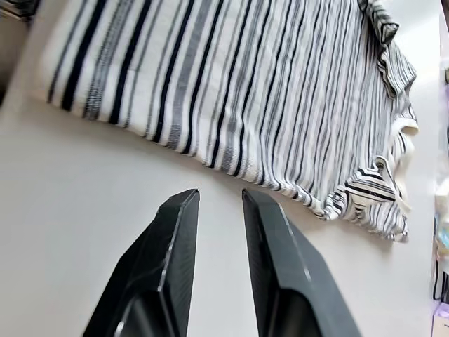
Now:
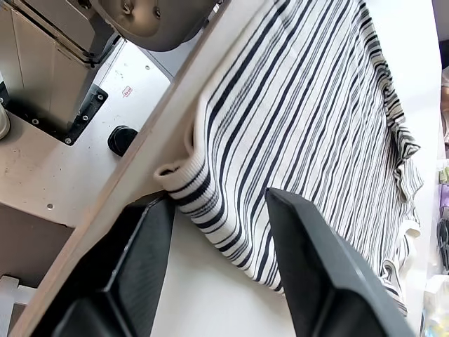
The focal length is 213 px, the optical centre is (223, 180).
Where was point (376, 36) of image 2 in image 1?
out of view
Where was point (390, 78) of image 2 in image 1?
out of view
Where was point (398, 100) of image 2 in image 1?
out of view
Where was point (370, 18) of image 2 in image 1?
out of view
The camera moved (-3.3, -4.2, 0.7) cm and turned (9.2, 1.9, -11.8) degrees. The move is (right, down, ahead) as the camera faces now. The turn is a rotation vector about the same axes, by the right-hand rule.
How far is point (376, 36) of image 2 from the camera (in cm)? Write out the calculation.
In image 1: out of view, so can't triangulate
Estimated depth ≈ 22.3 cm
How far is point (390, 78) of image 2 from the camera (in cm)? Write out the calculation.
In image 1: out of view, so can't triangulate
Estimated depth ≈ 25.7 cm
